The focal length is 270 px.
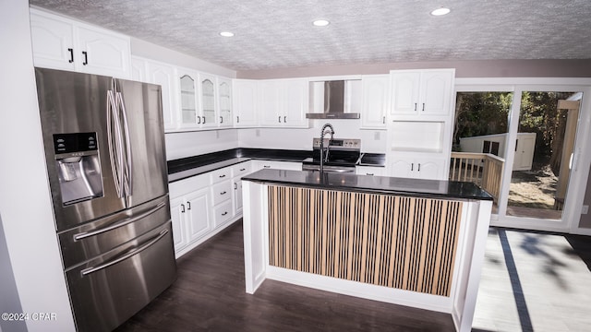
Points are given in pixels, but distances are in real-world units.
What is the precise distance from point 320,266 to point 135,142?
6.37 feet

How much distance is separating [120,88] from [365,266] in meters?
2.48

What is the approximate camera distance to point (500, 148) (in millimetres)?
4305

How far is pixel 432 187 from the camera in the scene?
2.16m

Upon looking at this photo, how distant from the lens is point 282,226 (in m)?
2.62

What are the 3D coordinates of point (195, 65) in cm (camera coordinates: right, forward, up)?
(-147, 395, 147)

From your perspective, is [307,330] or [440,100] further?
[440,100]

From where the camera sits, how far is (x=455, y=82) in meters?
3.97

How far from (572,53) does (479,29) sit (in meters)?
1.97

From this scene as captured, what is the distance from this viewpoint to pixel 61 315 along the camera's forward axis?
1723mm

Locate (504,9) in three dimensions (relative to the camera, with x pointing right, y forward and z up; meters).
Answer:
(1.58, 2.04, 1.18)

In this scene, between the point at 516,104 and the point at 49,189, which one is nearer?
the point at 49,189

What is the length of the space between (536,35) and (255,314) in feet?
12.2

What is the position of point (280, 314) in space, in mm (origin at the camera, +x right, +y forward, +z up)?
(-129, 2279, -1255)

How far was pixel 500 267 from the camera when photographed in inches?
120

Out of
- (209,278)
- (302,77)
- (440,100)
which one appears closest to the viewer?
(209,278)

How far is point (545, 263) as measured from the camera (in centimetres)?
316

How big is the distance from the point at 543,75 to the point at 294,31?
3.69 meters

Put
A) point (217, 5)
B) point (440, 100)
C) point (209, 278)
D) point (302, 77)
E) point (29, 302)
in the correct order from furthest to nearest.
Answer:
point (302, 77) → point (440, 100) → point (209, 278) → point (217, 5) → point (29, 302)

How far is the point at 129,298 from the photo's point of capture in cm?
215

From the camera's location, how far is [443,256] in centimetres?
222

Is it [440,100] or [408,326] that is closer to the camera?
[408,326]

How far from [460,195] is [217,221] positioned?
2.99 m
